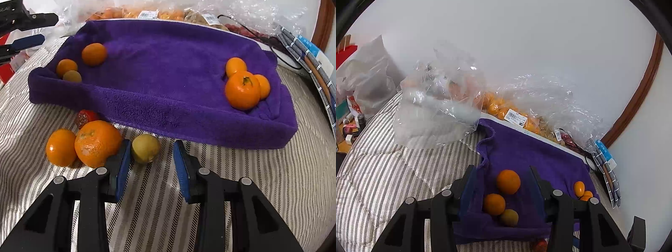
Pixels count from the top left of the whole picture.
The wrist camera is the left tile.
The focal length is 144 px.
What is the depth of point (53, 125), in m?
0.14
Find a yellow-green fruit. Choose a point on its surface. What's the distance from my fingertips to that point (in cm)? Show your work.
Where the fingertips would meet: pixel (153, 146), depth ~ 12.9 cm
Yellow-green fruit: pixel (146, 150), depth ~ 10.5 cm
Ahead = object depth - fingertip depth = 10.5 - 12.9 = -2.4 cm
Right of the fingertips ~ -0.6 cm
Down from the fingertips ~ -0.4 cm
Total distance = sqrt(ahead**2 + right**2 + down**2) = sqrt((-2.4)**2 + (-0.6)**2 + (-0.4)**2) = 2.5 cm
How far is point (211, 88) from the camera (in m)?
0.17
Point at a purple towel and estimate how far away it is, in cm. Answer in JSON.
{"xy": [160, 60], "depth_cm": 20.8}
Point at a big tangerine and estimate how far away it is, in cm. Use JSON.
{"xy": [242, 91], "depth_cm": 12.1}
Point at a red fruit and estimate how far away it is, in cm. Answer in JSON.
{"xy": [85, 116], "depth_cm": 12.7}
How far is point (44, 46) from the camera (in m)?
0.32
